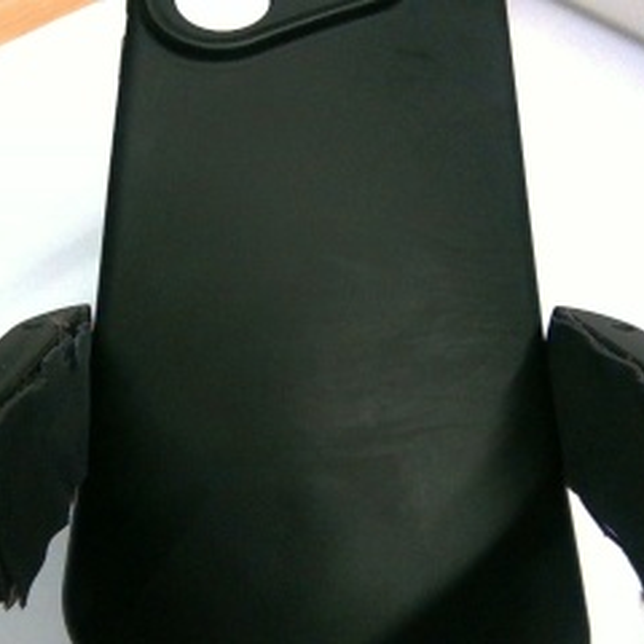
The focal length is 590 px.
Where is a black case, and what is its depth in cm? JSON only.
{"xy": [323, 503], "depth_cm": 9.0}
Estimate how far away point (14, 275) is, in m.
0.222
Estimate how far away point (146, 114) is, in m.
0.119
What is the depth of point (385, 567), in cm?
8.7
